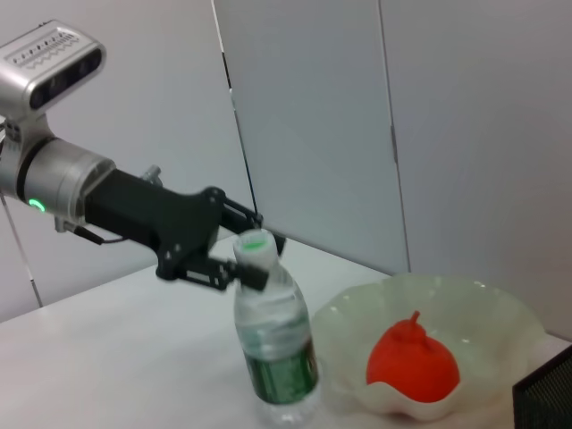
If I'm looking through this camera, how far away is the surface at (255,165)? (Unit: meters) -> Approximately 0.995 m.
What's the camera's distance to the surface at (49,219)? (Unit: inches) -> Roughly 33.8 in.
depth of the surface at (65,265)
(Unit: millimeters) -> Somewhere near 887 mm.
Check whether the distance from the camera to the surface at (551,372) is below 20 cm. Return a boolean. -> False
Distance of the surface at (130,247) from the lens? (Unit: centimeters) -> It's 93.7 cm away.
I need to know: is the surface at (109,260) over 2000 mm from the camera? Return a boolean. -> False
